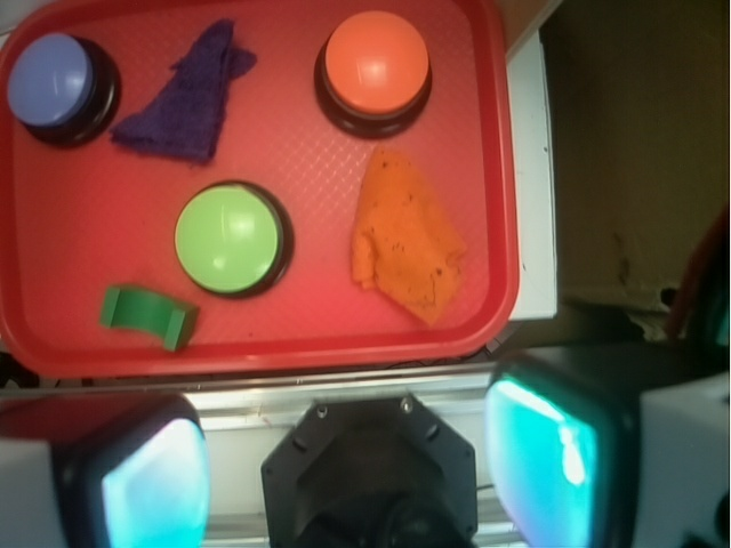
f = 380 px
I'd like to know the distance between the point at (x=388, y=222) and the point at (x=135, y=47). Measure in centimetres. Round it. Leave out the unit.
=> 23
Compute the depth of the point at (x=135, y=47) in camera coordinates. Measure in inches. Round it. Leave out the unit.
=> 11
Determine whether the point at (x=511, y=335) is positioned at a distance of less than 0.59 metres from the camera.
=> yes
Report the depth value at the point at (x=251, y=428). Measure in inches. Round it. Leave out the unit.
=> 11
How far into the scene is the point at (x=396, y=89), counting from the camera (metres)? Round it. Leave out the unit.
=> 0.25
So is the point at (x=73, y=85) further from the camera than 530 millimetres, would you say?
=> no
